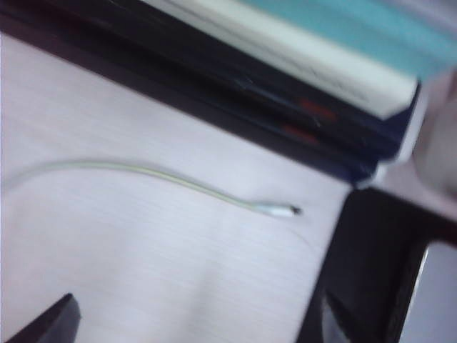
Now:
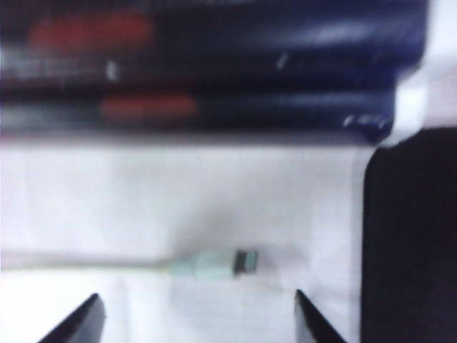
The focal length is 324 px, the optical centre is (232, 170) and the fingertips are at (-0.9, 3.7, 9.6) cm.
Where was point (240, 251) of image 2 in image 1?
[291, 208]
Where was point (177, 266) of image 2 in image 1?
[257, 206]
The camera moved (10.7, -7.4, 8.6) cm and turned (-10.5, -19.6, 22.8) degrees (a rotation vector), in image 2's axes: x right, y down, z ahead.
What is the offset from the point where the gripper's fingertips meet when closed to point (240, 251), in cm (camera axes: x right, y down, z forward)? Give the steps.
In image 1: (291, 208)
Lens distortion: small
With the camera's turn undone = (291, 208) rotated by (10.5, 19.6, -22.8) degrees = (415, 97)
Disparity in x = 415 − 240 = 175 px
Pixels from centre = 415 − 232 = 183 px
Depth = (focal length × move right − pixels from centre × move ahead) / disparity = (324 × 10.7 − 183 × 8.6) / 175 = (3466.8 − 1573.8) / 175 = 1893 / 175 = 10.8 cm
Right of the camera = (x − centre x) × depth / focal length = (240 − 232) × 10.8 / 324 = 0.3 cm
Down from the camera = (y − centre y) × depth / focal length = (251 − 170) × 10.8 / 324 = 2.7 cm
From the fingertips = (right, down, depth) − fingertips = (0.3, 2.7, 10.8) − (-0.9, 3.7, 9.6) = (1.2, -1.0, 1.2) cm
Would closing now pinch that exact spot? no
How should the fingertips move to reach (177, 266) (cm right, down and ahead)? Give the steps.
In image 1: (257, 206)
Lens distortion: small
With the camera's turn undone = (257, 206) rotated by (10.5, 19.6, -22.8) degrees = (375, 111)
Disparity in x = 375 − 177 = 198 px
Pixels from centre = 375 − 232 = 143 px
Depth = (focal length × move right − pixels from centre × move ahead) / disparity = (324 × 10.7 − 143 × 8.6) / 198 = (3466.8 − 1229.8) / 198 = 2237 / 198 = 11.3 cm
Right of the camera = (x − centre x) × depth / focal length = (177 − 232) × 11.3 / 324 = -1.9 cm
Down from the camera = (y − centre y) × depth / focal length = (266 − 170) × 11.3 / 324 = 3.3 cm
From the fingertips = (right, down, depth) − fingertips = (-1.9, 3.3, 11.3) − (-0.9, 3.7, 9.6) = (-1.0, -0.4, 1.7) cm
Would closing now pinch that exact spot? no
